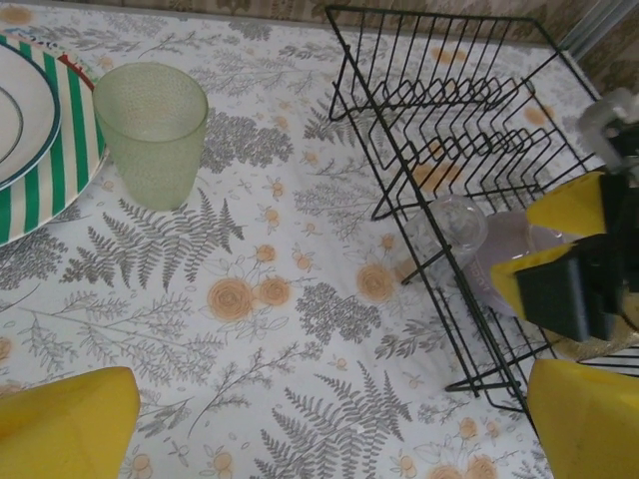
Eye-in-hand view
Horizontally, the pale green tumbler at pixel (153, 131) falls on this side of the gripper in the photo: left
The gripper backs away from the green-striped plate at pixel (68, 150) by moving to the right.
